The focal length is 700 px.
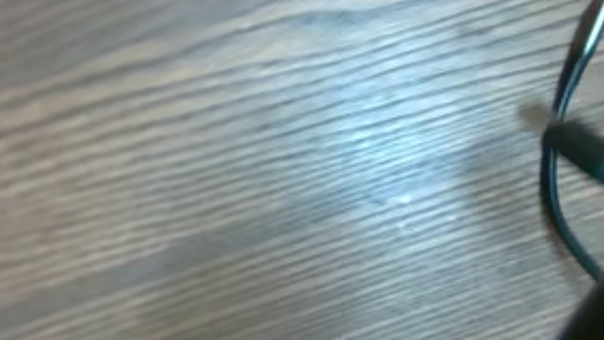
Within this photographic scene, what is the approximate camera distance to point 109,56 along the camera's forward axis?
27.1cm

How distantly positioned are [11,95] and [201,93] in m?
0.07

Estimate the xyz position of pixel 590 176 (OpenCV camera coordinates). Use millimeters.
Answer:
(114, 2, 263)

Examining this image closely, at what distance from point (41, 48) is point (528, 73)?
0.593 ft

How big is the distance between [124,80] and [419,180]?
114 millimetres

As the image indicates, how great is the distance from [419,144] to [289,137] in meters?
0.05

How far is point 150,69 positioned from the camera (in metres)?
0.27

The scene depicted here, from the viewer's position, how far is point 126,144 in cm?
26.8

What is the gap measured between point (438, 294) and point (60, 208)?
0.466 ft

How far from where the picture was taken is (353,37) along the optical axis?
0.27 metres

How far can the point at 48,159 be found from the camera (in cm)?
26.8

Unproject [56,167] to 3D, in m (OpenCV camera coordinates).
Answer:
(-0.087, 0.000, 0.267)

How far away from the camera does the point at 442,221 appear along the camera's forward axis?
262mm

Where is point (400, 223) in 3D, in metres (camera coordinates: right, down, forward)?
(0.038, 0.020, 0.263)

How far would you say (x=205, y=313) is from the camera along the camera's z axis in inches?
10.28

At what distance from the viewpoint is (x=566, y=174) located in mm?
263

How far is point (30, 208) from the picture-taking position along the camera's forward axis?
0.874 ft

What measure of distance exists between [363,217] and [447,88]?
59mm
